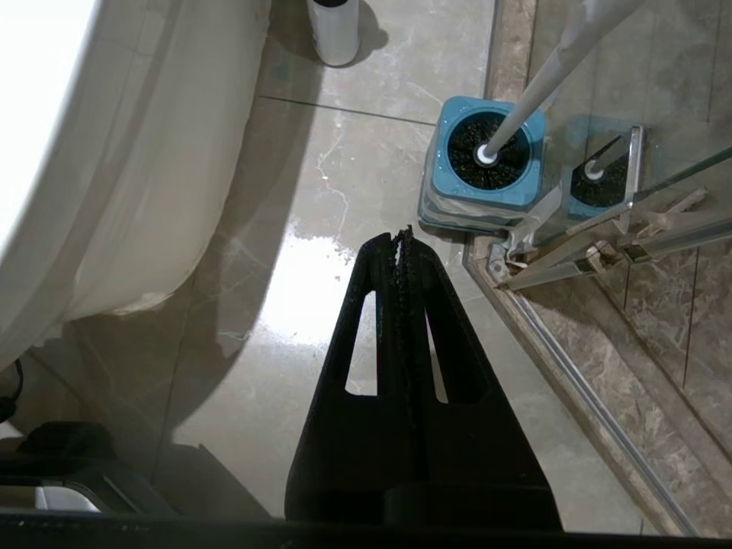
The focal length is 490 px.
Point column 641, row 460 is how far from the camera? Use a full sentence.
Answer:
Point column 641, row 460 sits 54.9cm from the camera.
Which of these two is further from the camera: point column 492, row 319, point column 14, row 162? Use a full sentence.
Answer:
Comparing how far point column 492, row 319 and point column 14, row 162 are from the camera, the farther is point column 492, row 319.
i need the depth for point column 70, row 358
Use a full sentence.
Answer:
Point column 70, row 358 lies at roughly 62.1cm from the camera.
